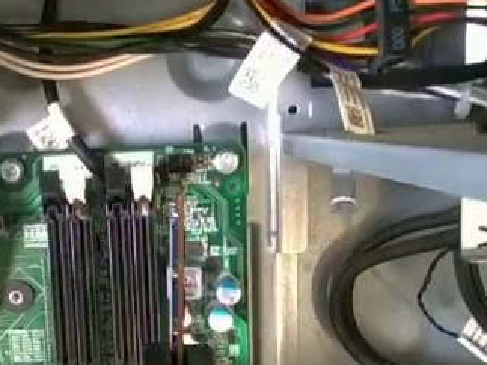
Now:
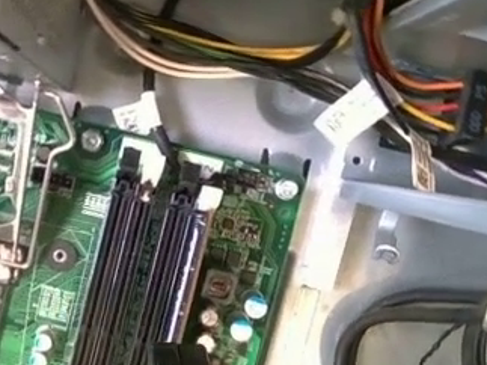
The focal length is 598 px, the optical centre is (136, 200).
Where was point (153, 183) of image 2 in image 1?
[81, 200]
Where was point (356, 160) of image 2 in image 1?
[292, 109]
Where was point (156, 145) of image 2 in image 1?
[77, 157]
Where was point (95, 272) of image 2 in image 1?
[55, 304]
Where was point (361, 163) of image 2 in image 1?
[298, 111]
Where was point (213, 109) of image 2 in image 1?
[129, 99]
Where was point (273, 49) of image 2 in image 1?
[170, 18]
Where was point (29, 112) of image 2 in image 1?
out of view
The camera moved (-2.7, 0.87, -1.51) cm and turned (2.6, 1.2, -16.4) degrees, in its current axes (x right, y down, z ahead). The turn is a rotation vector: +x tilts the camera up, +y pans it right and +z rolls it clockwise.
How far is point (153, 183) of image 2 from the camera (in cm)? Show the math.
Same point in image 1: (81, 200)
Lens distortion: small
Without the rotation = (81, 200) rotated by (-2.6, -1.2, 16.4) degrees = (67, 209)
Shift in x = 67 - 153 = -86 px
Pixels from centre = 67 - 136 = -69 px
Depth = (focal length * move right - pixels from centre * move ahead) / shift = (598 * (-2.7) - (-69) * (-1.51)) / (-86) = (-1614.6 - 104.19) / (-86) = -1718.79 / (-86) = 20.0 cm
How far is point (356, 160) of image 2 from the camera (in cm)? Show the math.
Same point in image 1: (292, 109)
Lens distortion: small
Without the rotation = (292, 109) rotated by (-2.6, -1.2, 16.4) degrees = (294, 182)
Shift in x = 294 - 356 = -62 px
Pixels from centre = 294 - 136 = 158 px
Depth = (focal length * move right - pixels from centre * move ahead) / shift = (598 * (-2.7) - 158 * (-1.51)) / (-62) = (-1614.6 - (-238.58)) / (-62) = -1376.02 / (-62) = 22.2 cm
